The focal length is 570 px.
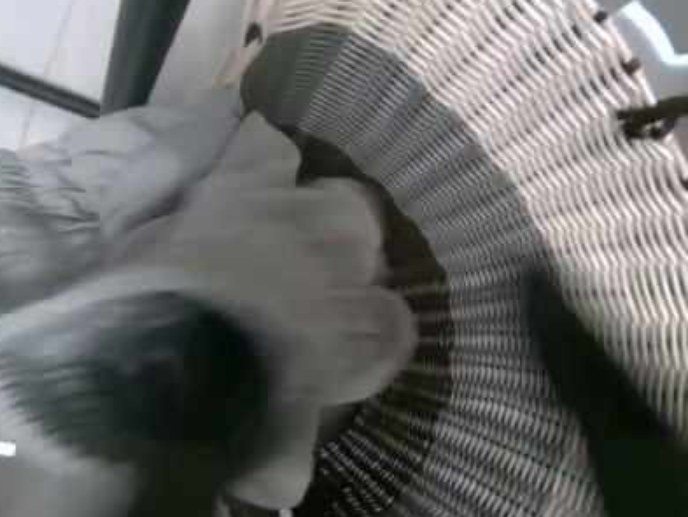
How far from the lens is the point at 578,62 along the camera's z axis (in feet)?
1.090

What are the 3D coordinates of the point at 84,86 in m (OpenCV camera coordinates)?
(-0.274, -0.181, 0.606)

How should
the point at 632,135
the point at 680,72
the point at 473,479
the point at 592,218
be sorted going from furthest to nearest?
1. the point at 680,72
2. the point at 473,479
3. the point at 592,218
4. the point at 632,135

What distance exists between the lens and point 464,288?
21.92 inches

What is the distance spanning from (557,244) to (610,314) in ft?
0.212

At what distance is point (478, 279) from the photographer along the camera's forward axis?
535mm

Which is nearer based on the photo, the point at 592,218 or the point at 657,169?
the point at 657,169

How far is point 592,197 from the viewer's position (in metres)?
0.385

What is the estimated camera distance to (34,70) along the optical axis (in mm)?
585

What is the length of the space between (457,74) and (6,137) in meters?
0.449

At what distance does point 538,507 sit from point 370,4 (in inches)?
15.88

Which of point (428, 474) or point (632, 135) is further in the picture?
point (428, 474)

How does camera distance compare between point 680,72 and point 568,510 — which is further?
point 680,72

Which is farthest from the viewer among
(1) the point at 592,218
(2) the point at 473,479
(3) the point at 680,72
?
(3) the point at 680,72

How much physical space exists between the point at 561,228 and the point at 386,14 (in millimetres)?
200

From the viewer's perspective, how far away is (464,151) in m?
0.453

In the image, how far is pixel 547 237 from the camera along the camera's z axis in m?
0.441

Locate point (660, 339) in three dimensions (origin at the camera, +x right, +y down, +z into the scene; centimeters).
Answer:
(21.5, 5.5, 37.9)

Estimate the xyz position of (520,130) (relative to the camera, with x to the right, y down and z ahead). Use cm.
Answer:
(12.4, -8.9, 39.9)

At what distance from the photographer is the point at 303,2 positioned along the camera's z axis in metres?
0.379

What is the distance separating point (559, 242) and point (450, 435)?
240 mm

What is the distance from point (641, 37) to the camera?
3.235ft

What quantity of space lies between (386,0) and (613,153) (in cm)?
18.0
